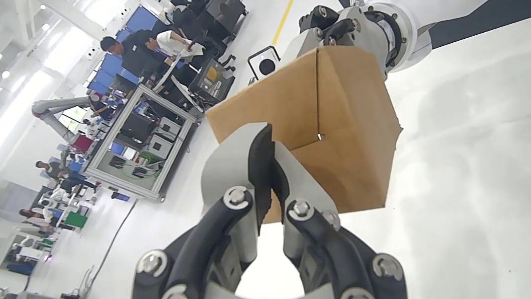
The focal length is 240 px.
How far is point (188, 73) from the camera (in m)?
3.193
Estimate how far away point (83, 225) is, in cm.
589.7
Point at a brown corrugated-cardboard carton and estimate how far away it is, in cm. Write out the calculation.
Pixel: (334, 93)
Endpoints: (279, 69), (360, 210)
Apparent size = √((360 − 279)² + (210 − 69)²) = 163 px
Actual size ≈ 9.0 cm
Distance from the camera = focal length × actual size / apparent size = 240 × 9.0 / 163 = 13.3 cm
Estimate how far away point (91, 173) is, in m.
2.530
